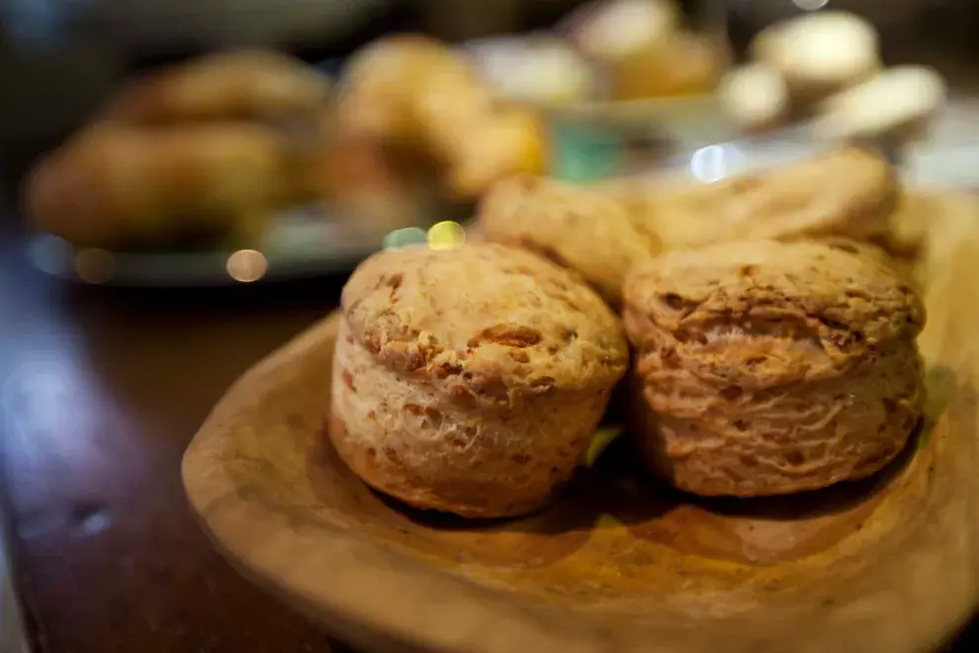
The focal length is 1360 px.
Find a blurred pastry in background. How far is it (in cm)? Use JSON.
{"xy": [162, 184], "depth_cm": 61.3}
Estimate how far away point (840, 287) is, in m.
0.339
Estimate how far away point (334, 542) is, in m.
0.303
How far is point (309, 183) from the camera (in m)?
0.683
